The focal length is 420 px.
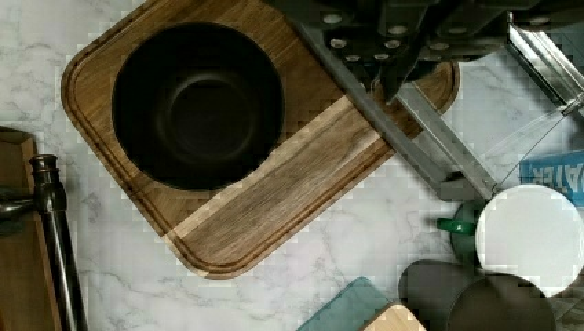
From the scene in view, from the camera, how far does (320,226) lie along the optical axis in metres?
0.49

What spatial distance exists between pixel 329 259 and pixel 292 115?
0.17m

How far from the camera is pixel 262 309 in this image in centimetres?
48.2

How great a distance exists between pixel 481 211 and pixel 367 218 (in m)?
0.12

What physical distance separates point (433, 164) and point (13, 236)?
17.22 inches

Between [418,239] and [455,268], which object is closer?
[455,268]

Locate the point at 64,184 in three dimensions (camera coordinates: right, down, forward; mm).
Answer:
(-268, 26, 487)

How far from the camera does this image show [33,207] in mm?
406

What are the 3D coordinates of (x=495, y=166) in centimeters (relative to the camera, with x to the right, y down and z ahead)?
(23.1, 0.6, 50.2)

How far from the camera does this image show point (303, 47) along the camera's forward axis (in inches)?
19.46

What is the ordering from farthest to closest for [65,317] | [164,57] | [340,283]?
[340,283]
[164,57]
[65,317]

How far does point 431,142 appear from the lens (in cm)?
49.0

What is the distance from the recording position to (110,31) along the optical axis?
1.596 feet

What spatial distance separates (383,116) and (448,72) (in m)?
0.10

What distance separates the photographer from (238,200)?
1.572ft

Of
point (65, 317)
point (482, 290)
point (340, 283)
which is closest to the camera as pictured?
point (482, 290)

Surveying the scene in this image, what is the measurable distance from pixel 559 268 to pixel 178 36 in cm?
44.2

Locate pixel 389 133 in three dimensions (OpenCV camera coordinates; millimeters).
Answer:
(100, -31, 467)

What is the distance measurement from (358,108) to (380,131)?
0.121 feet

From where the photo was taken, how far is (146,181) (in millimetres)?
477

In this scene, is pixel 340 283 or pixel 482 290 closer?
pixel 482 290

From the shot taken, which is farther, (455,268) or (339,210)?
(339,210)

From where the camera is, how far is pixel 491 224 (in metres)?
0.42
